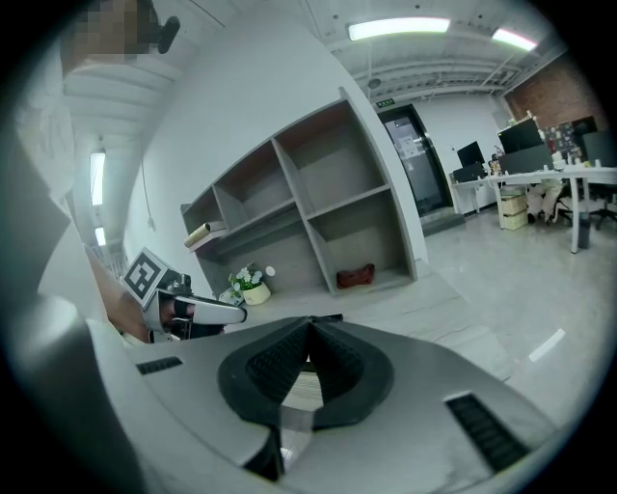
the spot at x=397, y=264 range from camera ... 489 mm
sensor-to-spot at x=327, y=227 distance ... 544 mm
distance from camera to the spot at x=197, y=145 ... 657 mm
